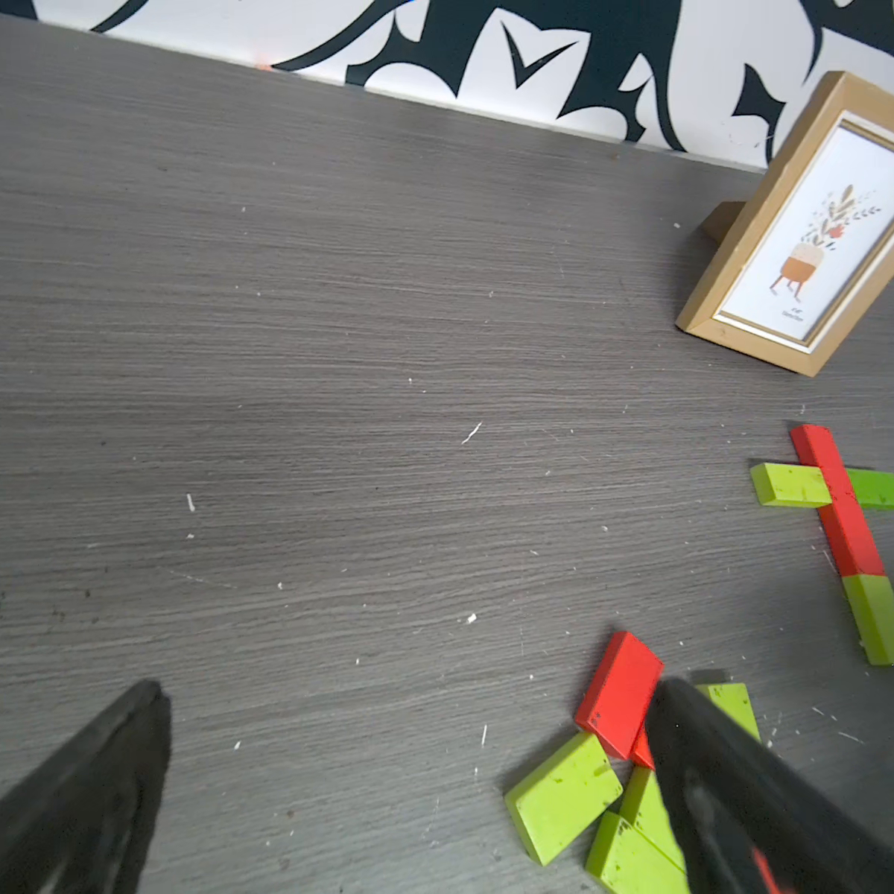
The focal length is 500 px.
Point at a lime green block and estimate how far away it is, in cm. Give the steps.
Pixel: (568, 790)
Edges: (519, 834), (608, 760)
Span in pixels = √((608 − 519)² + (834 − 760)²) = 116 px
True span ≈ 6.2 cm
Depth = focal length × true span / span in pixels = 500 × 6.2 / 116 = 26.7 cm
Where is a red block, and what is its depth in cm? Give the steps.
Pixel: (623, 684)
Edges: (600, 741), (644, 645)
Span in pixels = √((644 − 600)² + (741 − 645)²) = 106 px
True span ≈ 6.0 cm
Depth = focal length × true span / span in pixels = 500 × 6.0 / 106 = 28.3 cm
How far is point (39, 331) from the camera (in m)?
0.303
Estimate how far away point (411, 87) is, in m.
0.519
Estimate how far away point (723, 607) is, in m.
0.352
